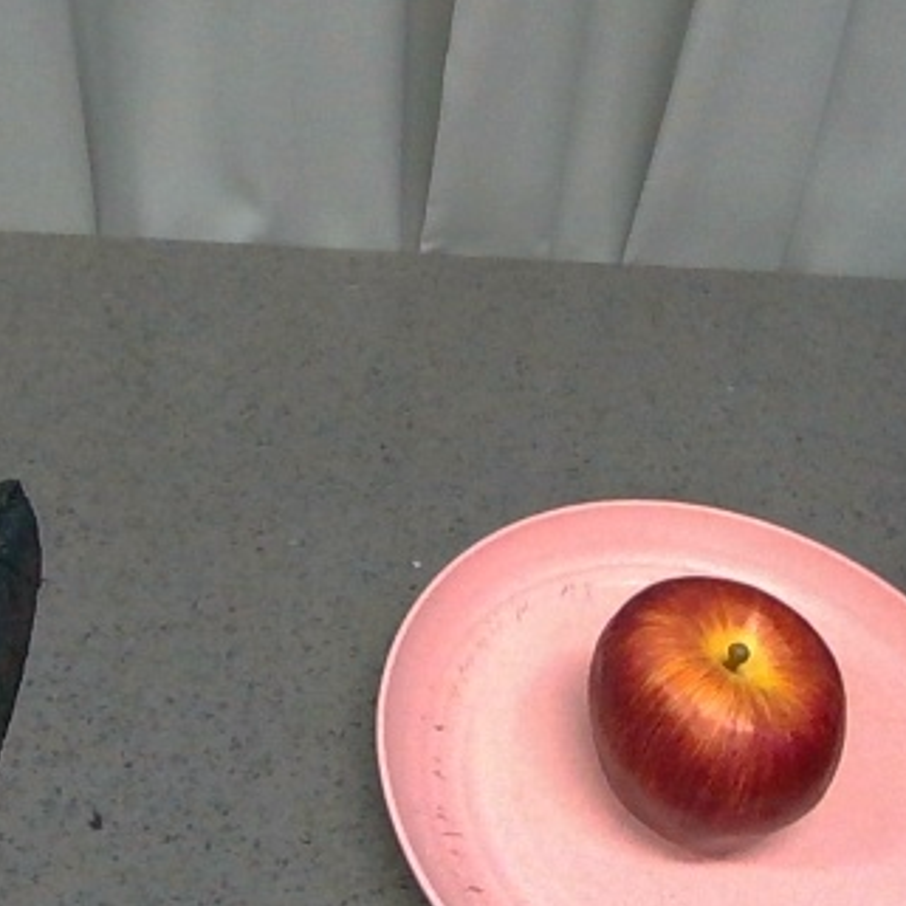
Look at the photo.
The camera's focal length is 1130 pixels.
Question: the move, not forward, that aims the claw at the apple?
Answer: 3.5 inches right / 7.9 inches down

Question: Along the line the hand is pointing, how far ahead of the fingertips does the apple lie?
Answer: 6.2 inches

